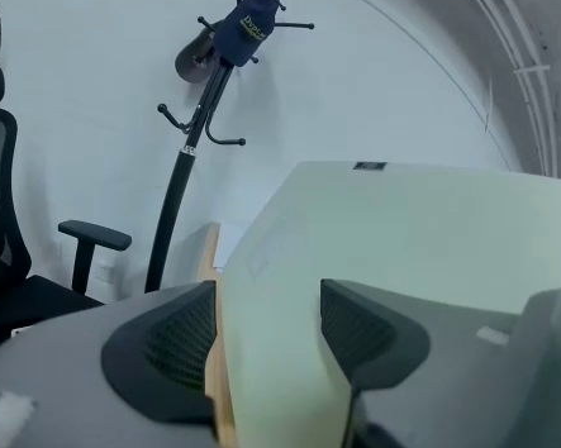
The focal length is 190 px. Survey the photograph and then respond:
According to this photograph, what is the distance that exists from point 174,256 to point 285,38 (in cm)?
99.6

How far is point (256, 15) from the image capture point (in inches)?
11.64

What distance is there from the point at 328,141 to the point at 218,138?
1.464ft

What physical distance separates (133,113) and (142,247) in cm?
50.9

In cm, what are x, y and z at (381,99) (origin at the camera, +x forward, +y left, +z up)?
(75.3, -50.8, 58.8)

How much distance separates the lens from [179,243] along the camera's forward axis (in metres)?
0.69

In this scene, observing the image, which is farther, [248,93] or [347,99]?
[347,99]

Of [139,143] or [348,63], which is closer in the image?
[139,143]

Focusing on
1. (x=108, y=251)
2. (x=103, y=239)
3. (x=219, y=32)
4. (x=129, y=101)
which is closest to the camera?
(x=219, y=32)

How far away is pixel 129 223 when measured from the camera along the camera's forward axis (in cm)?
60.8

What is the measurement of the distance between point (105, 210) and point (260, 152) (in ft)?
2.11

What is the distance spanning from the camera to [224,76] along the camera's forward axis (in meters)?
0.41

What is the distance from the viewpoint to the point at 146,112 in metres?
0.51

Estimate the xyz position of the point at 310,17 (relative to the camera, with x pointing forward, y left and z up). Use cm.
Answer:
(54.6, -15.4, 89.8)

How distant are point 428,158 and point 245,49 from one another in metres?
1.14

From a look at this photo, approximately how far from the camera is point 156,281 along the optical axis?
0.53 metres

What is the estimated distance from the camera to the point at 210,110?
1.420ft

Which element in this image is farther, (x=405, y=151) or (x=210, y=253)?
(x=405, y=151)

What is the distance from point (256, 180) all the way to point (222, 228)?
22.3 cm

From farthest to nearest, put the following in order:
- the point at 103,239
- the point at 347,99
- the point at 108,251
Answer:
the point at 347,99 → the point at 108,251 → the point at 103,239

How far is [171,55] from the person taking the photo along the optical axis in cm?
46.5

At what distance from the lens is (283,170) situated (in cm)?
71.9

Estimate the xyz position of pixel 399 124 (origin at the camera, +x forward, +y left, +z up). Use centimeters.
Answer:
(82.1, -62.7, 49.0)
